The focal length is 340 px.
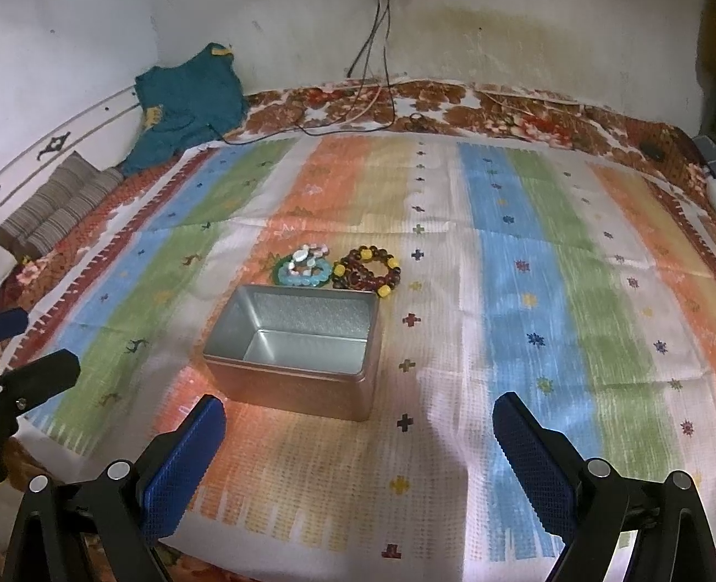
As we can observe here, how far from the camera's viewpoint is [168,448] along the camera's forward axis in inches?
2.95

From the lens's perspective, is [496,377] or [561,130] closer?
[496,377]

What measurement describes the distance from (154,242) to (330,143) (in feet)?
1.462

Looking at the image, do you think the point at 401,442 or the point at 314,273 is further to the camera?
the point at 314,273

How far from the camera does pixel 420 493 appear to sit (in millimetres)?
218

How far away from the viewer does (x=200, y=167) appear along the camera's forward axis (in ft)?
2.410

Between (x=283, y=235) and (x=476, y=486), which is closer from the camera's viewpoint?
(x=476, y=486)

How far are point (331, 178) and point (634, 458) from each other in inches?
24.63

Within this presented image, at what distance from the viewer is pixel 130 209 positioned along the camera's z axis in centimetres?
63.8

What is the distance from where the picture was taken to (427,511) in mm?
205

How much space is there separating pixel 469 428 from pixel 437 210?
34.8cm

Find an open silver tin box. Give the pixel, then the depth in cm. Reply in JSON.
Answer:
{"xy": [300, 350], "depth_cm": 33.9}

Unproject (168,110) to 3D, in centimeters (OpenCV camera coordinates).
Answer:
(-63.4, -60.9, 88.4)

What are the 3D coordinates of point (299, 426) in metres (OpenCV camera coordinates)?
(-0.052, 0.118, 0.278)

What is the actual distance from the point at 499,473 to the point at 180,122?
113.6cm

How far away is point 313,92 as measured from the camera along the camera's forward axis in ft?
3.297

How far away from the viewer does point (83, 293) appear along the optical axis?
43.2cm

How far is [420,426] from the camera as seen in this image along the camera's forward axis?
26.2 cm
